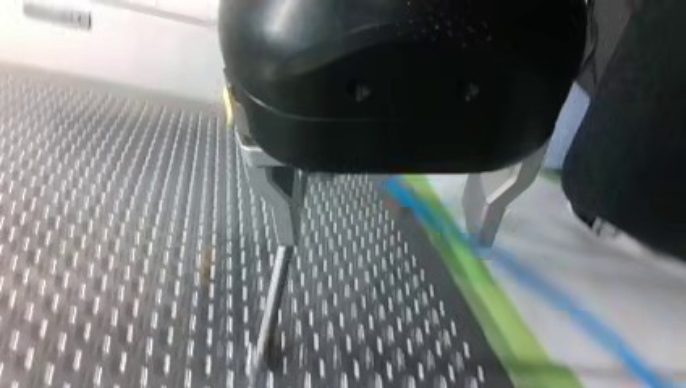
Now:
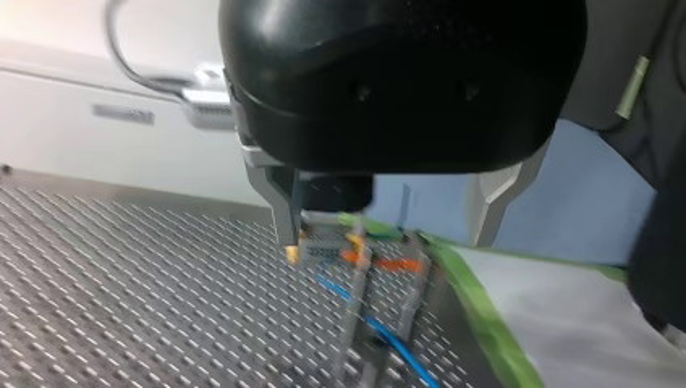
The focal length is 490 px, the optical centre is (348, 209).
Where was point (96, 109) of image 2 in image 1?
[27, 7]
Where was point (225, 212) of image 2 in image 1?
[170, 101]
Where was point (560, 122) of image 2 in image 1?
hidden
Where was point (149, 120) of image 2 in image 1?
[88, 24]
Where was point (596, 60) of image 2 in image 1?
out of view
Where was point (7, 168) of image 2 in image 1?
out of view
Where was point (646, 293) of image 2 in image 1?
[578, 191]
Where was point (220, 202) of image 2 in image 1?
[165, 93]
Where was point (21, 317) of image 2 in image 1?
out of view
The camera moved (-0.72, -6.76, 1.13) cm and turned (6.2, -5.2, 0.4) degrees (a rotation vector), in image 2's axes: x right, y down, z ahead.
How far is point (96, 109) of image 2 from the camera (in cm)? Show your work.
Same point in image 1: (27, 7)
Lens distortion: small
With the camera's turn undone = (27, 7) rotated by (-6.2, 5.2, -0.4) degrees = (96, 77)
Parallax in y = 77 - 109 = -32 px
Pixels from centre = 77 - 209 = -132 px
Depth = (focal length * move down - pixels from centre * move ahead) / parallax = (490 * (-6.76) - (-132) * 1.13) / (-32) = (-3312.4 - (-149.16)) / (-32) = -3163.24 / (-32) = 98.9 cm
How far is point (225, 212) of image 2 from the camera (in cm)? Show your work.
Same point in image 1: (170, 101)
Lens distortion: small
With the camera's turn undone = (170, 101) rotated by (-6.2, 5.2, -0.4) degrees = (221, 159)
Parallax in y = 159 - 212 = -53 px
Pixels from centre = 159 - 209 = -50 px
Depth = (focal length * move down - pixels from centre * move ahead) / parallax = (490 * (-6.76) - (-50) * 1.13) / (-53) = (-3312.4 - (-56.5)) / (-53) = -3255.9 / (-53) = 61.4 cm
